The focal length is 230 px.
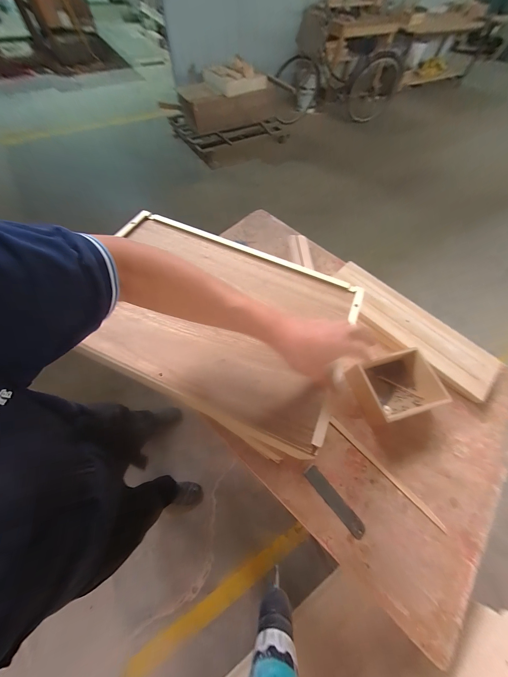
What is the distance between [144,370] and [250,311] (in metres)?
0.231

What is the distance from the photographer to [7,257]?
7.69 inches

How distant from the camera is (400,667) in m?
0.563

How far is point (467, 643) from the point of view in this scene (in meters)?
0.524

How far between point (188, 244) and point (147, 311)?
8.18 inches

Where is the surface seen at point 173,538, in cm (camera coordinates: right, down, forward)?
(-42.5, 105.8, 121.9)

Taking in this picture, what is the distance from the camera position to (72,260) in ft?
0.781

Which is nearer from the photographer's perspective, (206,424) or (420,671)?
(420,671)

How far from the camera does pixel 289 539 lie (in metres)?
1.154

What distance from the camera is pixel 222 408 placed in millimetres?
384

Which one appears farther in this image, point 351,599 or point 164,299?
point 351,599

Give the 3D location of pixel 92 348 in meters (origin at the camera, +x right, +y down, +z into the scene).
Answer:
(-0.286, 0.018, 0.409)

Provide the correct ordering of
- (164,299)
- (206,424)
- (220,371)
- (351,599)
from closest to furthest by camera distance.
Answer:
(164,299) < (220,371) < (351,599) < (206,424)

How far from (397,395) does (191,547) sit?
4.186 feet

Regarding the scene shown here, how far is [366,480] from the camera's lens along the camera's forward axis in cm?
60.1

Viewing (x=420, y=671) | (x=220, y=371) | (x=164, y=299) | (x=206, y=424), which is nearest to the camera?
(x=164, y=299)

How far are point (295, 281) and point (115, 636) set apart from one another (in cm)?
157.6

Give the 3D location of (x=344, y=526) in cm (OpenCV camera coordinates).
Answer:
(21.8, 45.2, 55.5)

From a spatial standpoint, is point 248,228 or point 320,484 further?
point 248,228

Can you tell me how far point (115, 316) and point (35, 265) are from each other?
255 millimetres

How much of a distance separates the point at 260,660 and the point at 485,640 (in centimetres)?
67.7

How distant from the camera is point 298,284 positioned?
1.673 ft

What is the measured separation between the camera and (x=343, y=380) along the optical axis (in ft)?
2.313
